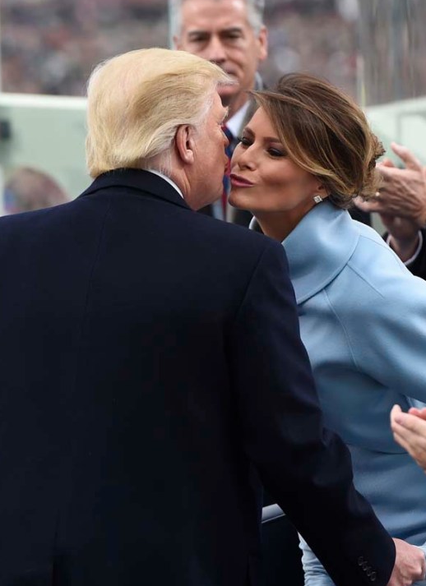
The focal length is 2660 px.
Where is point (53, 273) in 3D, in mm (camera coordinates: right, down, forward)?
(-249, -31, 4170)

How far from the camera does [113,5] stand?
558 inches

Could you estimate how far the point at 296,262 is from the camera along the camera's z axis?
15.9 feet

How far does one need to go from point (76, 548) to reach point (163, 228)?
0.53m

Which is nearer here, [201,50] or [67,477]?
[67,477]

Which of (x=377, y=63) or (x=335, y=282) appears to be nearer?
(x=335, y=282)

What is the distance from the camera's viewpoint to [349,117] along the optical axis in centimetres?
489

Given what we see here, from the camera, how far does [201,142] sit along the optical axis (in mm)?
4385

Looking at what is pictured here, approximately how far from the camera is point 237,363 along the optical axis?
412 centimetres

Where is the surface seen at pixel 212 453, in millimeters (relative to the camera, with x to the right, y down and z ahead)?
(-1, 250, 4139)

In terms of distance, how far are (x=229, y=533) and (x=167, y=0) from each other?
7.78m

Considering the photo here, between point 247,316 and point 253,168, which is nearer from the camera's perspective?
point 247,316

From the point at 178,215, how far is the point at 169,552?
54 cm

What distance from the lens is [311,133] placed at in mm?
4888

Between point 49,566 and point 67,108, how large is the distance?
7.12 metres

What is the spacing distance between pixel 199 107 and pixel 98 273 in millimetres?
379

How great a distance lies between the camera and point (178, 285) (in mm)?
4067

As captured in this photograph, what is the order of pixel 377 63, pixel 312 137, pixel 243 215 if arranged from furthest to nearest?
pixel 377 63
pixel 243 215
pixel 312 137

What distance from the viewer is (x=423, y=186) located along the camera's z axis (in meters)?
6.42

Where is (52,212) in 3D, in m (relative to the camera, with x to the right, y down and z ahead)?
(-0.26, -0.13, 4.32)

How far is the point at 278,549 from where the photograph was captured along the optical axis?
553 centimetres

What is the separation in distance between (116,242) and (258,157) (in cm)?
85

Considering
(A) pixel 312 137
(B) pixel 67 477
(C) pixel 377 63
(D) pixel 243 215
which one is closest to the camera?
(B) pixel 67 477
